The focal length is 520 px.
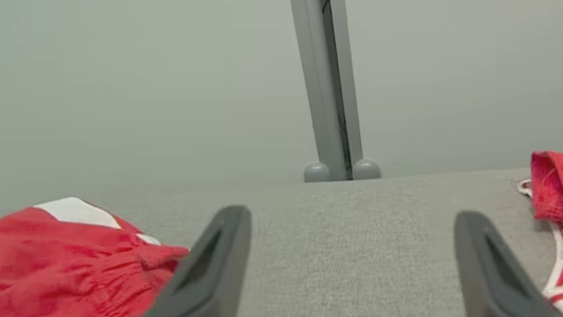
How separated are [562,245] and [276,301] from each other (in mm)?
169

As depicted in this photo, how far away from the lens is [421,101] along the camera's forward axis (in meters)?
0.66

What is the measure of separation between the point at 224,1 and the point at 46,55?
265 millimetres

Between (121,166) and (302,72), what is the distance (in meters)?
0.31

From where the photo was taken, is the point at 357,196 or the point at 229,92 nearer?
the point at 357,196

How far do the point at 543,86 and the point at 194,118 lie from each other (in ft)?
1.51

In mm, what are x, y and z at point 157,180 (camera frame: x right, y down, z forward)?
(-182, 33, 799)

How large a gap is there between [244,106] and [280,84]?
6.1cm

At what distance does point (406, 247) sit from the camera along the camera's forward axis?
1.019ft

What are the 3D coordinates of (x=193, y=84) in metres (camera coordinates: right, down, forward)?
(-0.115, -0.098, 0.720)

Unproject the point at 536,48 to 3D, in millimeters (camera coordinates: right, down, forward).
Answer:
(306, -134, 594)

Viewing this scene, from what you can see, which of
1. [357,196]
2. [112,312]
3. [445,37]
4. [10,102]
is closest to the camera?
[112,312]

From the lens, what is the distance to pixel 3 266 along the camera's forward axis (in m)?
0.23

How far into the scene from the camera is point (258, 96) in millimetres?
706

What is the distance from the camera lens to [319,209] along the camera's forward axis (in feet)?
1.26

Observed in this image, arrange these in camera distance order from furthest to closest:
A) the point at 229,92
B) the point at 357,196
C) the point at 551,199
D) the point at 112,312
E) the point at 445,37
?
1. the point at 229,92
2. the point at 445,37
3. the point at 357,196
4. the point at 551,199
5. the point at 112,312

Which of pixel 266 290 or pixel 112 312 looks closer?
pixel 112 312

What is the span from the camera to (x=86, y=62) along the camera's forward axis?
74.0 cm

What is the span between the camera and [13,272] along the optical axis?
22.3cm

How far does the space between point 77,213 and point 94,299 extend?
0.455ft

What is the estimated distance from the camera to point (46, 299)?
0.626 feet

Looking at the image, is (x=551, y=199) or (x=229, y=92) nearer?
(x=551, y=199)

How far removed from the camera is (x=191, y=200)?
449 millimetres
